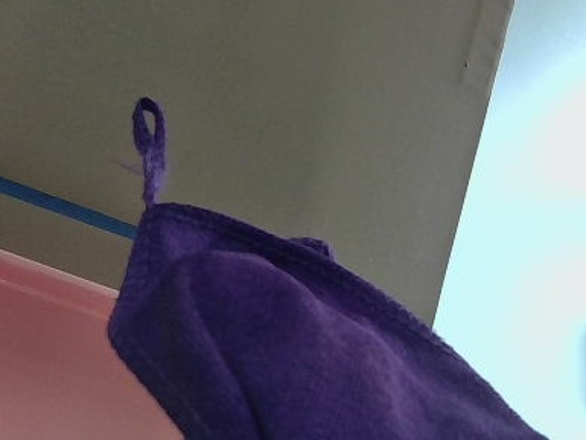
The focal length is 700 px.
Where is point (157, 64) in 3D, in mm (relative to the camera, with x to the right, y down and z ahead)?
(-97, -110, 509)

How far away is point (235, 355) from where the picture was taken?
0.497 feet

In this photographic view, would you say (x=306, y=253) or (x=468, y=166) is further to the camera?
(x=468, y=166)

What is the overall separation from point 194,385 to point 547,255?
171.3 cm

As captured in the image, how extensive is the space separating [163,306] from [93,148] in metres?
0.346

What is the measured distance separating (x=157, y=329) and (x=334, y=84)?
16.97 inches

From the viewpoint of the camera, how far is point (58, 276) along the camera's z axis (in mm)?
369

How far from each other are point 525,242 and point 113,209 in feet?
4.615

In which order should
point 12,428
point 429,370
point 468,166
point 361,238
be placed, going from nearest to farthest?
point 429,370
point 12,428
point 361,238
point 468,166

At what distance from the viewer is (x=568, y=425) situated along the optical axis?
1703 mm

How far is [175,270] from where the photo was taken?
16.9 centimetres

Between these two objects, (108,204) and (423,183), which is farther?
(423,183)

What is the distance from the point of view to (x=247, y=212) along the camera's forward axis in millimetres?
522

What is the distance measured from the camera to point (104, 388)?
1.526 ft

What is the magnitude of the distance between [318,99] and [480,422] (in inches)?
16.44

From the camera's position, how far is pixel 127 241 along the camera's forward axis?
484mm

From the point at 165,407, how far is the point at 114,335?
0.024 metres

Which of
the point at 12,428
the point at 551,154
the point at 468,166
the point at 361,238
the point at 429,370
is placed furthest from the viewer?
the point at 551,154

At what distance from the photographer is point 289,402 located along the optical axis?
14.3cm

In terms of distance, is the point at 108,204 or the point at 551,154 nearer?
the point at 108,204

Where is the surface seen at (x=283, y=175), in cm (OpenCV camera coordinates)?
(-0.7, -3.3, 53.7)

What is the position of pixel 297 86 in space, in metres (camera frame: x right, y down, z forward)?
(0.003, -0.103, 0.550)

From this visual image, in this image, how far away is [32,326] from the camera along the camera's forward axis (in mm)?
452
